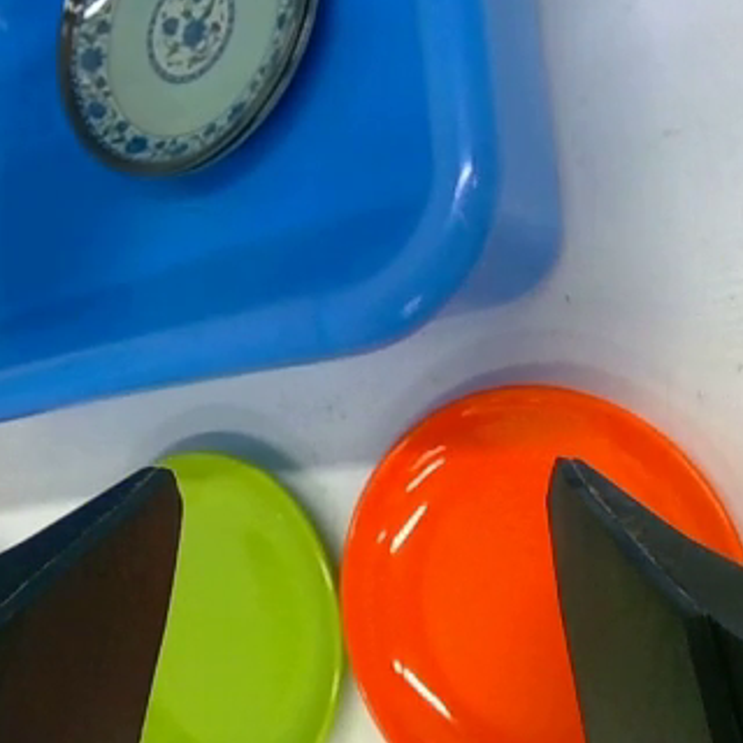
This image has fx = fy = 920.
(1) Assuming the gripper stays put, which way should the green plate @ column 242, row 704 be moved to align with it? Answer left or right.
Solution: Right
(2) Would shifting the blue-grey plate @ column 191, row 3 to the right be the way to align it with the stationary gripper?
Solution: Yep
